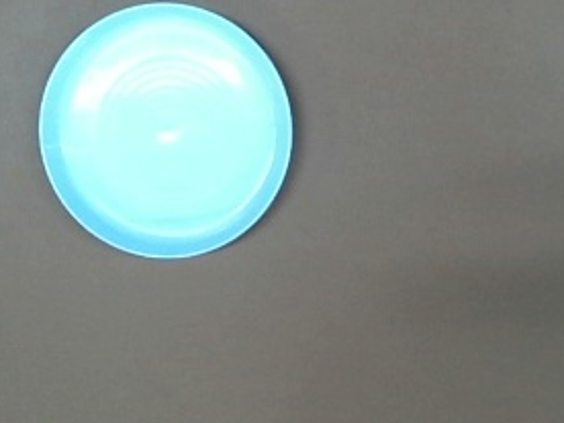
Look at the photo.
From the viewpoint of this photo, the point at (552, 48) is 0.566 m away.
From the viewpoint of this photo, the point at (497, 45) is 0.569 m away.
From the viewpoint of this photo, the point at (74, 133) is 0.594 m away.
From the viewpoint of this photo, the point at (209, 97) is 0.581 m away.
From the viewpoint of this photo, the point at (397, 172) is 0.587 m away.
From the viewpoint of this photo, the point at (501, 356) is 0.598 m away.
